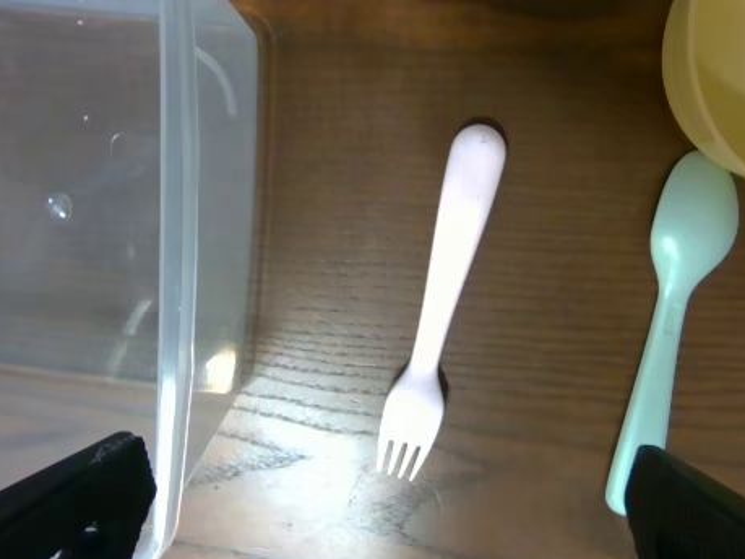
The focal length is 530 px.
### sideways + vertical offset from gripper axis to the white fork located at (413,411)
right by 1.3 cm, then down by 7.1 cm

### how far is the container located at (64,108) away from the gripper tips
about 21.2 cm

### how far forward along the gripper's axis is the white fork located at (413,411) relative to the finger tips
about 11.4 cm

